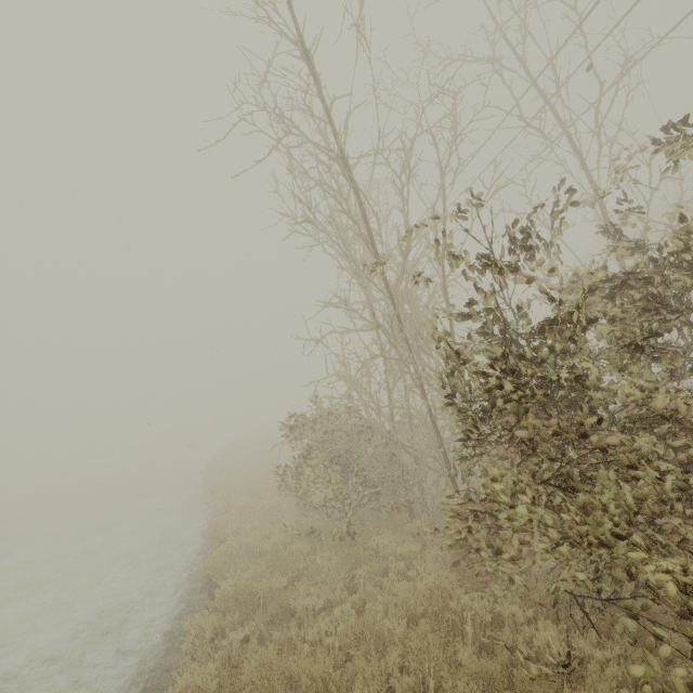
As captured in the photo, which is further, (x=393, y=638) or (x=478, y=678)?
(x=393, y=638)

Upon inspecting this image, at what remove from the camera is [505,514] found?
3.07 metres

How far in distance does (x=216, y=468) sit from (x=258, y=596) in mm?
16130

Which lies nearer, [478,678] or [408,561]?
[478,678]

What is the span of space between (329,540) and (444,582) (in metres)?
3.62

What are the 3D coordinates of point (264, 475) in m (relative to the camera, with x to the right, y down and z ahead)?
(-4.14, 6.56, 17.56)

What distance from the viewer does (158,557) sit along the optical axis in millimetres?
10680

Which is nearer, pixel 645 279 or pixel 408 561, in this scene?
pixel 645 279

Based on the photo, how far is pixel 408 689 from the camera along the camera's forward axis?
4238 millimetres

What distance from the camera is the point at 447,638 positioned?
5.01 m

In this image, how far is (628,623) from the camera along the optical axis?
3688 millimetres

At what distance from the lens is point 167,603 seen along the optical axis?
304 inches

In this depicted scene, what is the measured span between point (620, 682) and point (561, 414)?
302cm

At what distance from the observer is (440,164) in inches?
297

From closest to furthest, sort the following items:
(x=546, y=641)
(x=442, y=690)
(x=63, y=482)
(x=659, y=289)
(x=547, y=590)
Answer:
(x=659, y=289), (x=442, y=690), (x=546, y=641), (x=547, y=590), (x=63, y=482)

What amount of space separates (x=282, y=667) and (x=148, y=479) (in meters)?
25.6

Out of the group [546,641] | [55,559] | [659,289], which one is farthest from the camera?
[55,559]

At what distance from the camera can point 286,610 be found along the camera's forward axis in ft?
19.1

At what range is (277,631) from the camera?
18.7 ft

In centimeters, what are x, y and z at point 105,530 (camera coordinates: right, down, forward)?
(-1041, 793, 1498)

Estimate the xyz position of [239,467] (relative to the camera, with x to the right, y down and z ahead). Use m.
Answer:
(-6.28, 7.11, 20.41)

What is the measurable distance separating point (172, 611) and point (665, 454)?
9.14 meters
